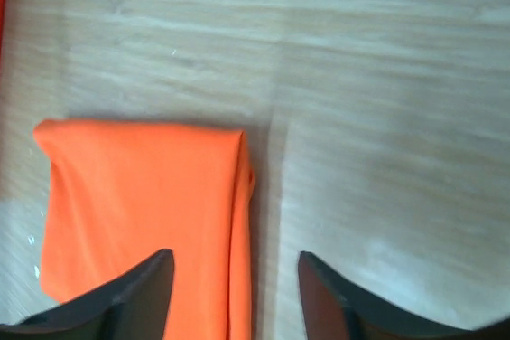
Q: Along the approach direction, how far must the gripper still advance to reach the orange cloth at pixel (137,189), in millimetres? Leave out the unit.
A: 91
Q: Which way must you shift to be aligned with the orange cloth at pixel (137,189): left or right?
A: left
